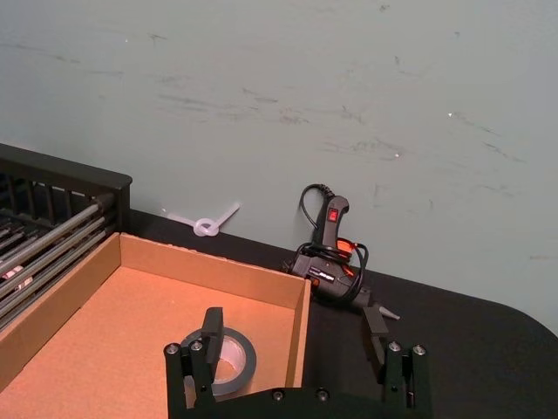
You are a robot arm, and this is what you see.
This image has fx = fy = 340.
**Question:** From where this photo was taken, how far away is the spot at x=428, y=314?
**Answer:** 37.6 cm

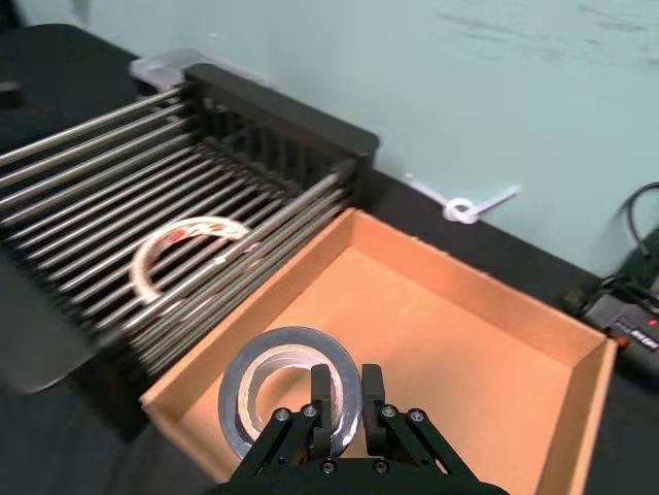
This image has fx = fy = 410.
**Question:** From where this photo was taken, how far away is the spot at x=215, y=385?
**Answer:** 25.6 cm

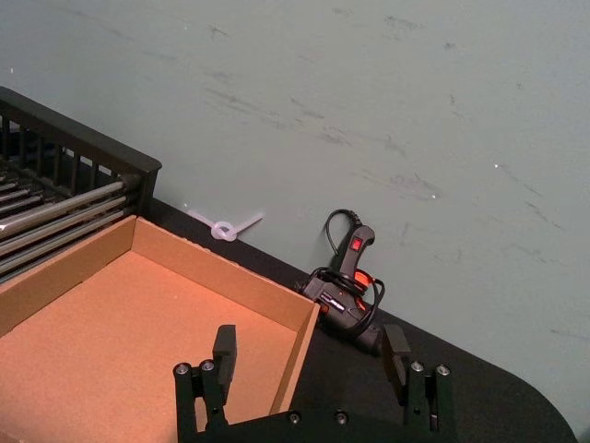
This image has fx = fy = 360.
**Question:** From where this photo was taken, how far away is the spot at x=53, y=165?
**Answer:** 41.0 cm

